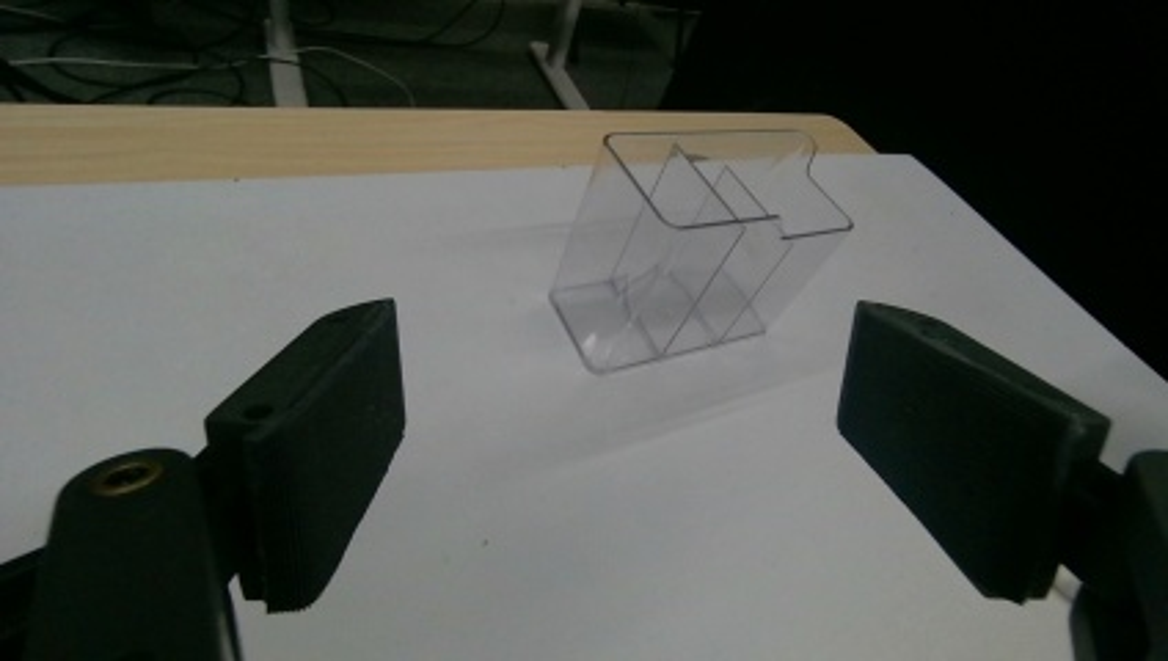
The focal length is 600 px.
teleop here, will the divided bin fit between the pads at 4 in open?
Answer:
No
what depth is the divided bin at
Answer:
Around 9.3 in
